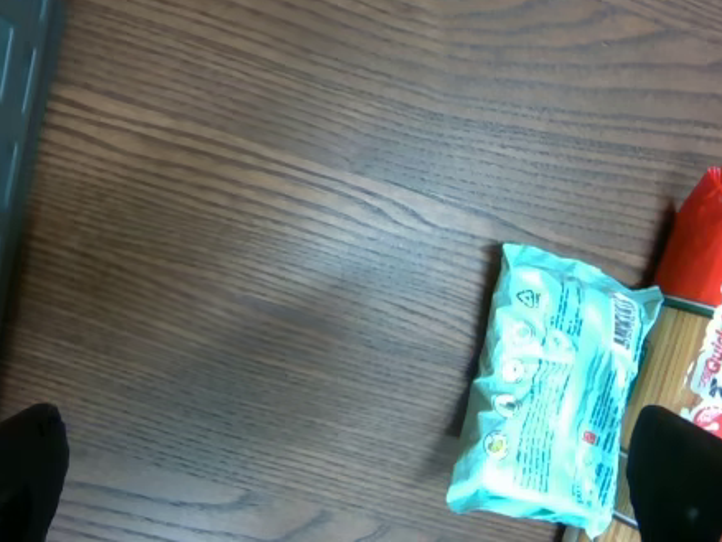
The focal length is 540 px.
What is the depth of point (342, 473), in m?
0.27
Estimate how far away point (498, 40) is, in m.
0.27
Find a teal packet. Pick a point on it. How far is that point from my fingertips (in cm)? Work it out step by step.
Where the fingertips would meet: pixel (334, 437), depth ≈ 9.5 cm
Teal packet: pixel (571, 322), depth ≈ 25.0 cm
Forward = object depth - fingertip depth = 25.0 - 9.5 = 15.5 cm
Right of the fingertips ≈ 10.9 cm
Down from the fingertips ≈ 0.1 cm
Distance = √(forward² + right² + down²) = √(15.5² + 10.9² + 0.1²) = 18.9 cm
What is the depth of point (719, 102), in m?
0.28
